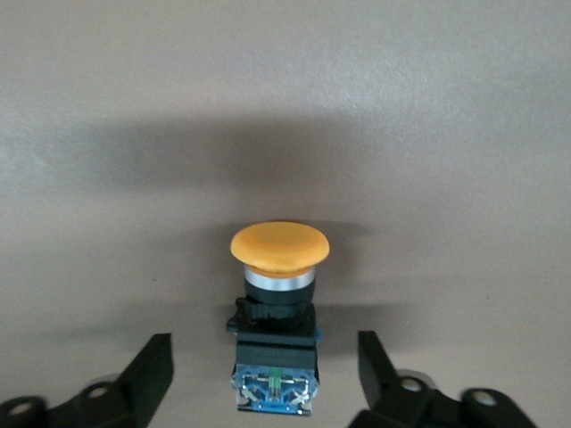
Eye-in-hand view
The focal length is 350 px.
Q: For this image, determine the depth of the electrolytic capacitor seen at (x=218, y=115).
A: not in frame
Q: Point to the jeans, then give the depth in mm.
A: jeans not visible
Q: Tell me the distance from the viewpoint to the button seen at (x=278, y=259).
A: 131mm
